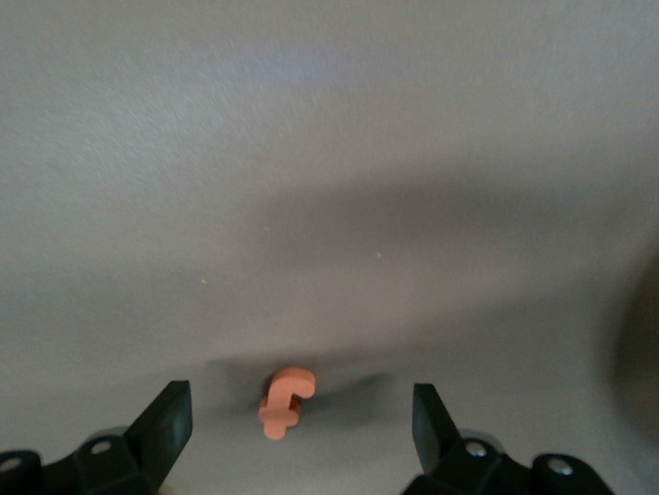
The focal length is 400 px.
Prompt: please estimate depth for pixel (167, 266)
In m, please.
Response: approx. 0.159 m

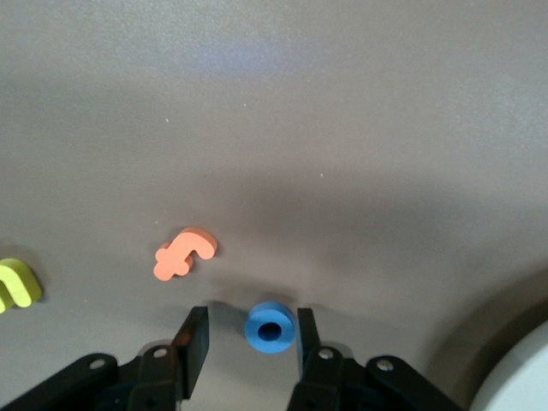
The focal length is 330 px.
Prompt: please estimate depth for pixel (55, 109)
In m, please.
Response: approx. 0.141 m

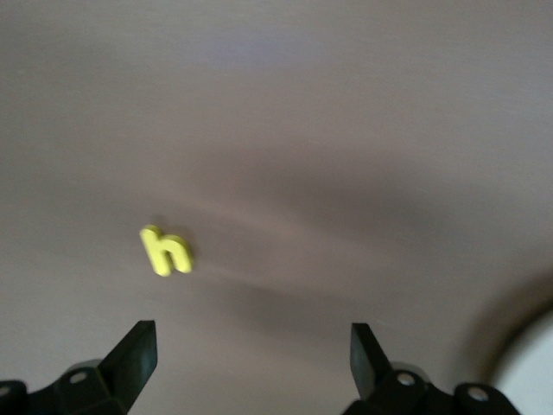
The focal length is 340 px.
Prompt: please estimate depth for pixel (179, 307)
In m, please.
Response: approx. 0.235 m

